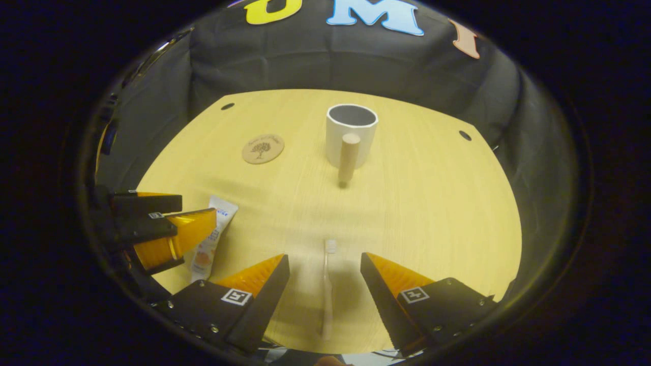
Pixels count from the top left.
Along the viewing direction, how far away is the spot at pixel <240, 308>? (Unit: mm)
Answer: Somewhere near 55 millimeters.
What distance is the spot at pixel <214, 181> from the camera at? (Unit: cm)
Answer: About 22.2 centimeters.
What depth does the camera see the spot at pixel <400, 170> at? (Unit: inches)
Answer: Estimated at 9.4 inches.
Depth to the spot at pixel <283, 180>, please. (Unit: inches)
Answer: Around 8.8 inches.
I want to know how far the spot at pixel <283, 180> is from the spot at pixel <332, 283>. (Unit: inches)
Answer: About 6.3 inches.
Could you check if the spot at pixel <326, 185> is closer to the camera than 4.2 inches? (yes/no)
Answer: no
